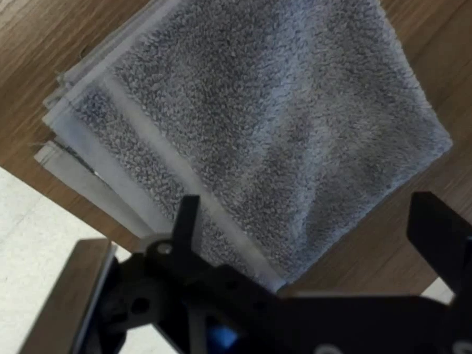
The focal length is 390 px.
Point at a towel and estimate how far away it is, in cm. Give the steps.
Position in the image: (247, 103)
Opposite edges: (137, 213), (380, 5)
Apparent size = sqrt((380 - 137)^2 + (213 - 5)^2) = 320 px
True size: about 16.3 cm
Depth = focal length * true size / apparent size = 390 * 16.3 / 320 = 19.9 cm
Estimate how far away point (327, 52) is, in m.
0.198
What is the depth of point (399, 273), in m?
0.284
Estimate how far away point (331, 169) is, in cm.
21.8
